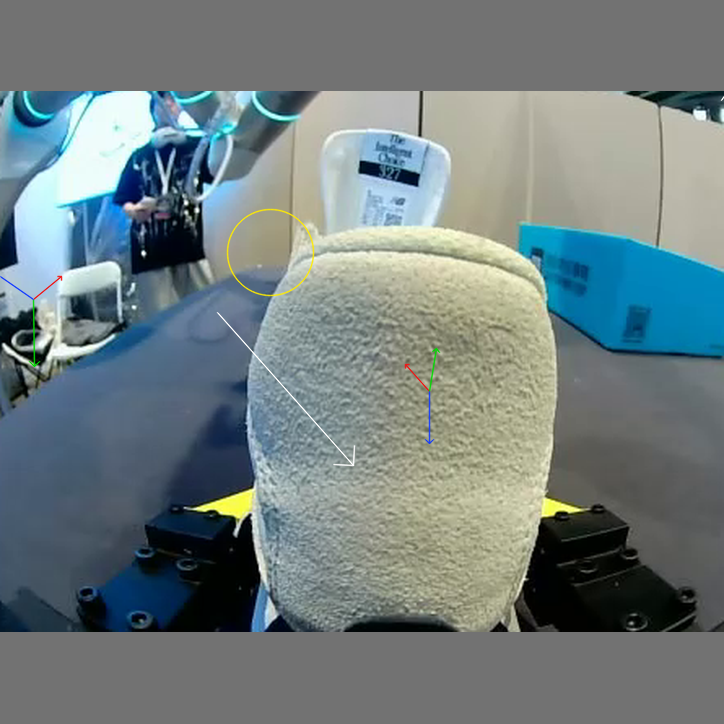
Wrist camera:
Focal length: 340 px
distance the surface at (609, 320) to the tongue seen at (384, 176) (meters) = 0.345
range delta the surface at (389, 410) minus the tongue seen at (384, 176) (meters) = -0.098
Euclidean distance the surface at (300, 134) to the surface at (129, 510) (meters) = 2.021
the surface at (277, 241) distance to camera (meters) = 1.860
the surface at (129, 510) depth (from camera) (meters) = 0.135
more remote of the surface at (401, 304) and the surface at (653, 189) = surface at (653, 189)
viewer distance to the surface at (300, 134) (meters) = 1.609
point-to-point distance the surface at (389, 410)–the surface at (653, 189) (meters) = 2.182
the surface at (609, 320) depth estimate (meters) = 0.339
